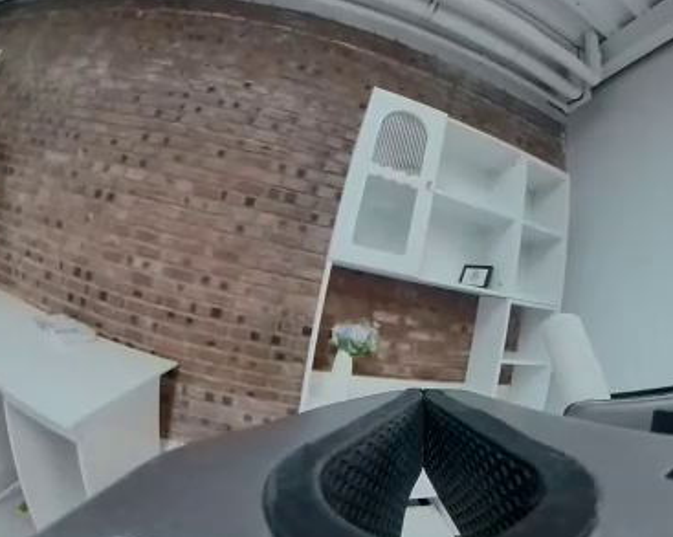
Pixel (x=635, y=415) lies at roughly 0.078 m from the camera.
From the lens, pixel (x=296, y=54) is about 1.213 m away.
The range from the camera to pixel (x=497, y=283) is 1.000 m.
Relative to the camera, pixel (x=585, y=244) sits at a depth of 1.131 m.
The camera depth at pixel (x=281, y=255) is 1.180 m.
The depth of pixel (x=371, y=383) is 1.098 m.
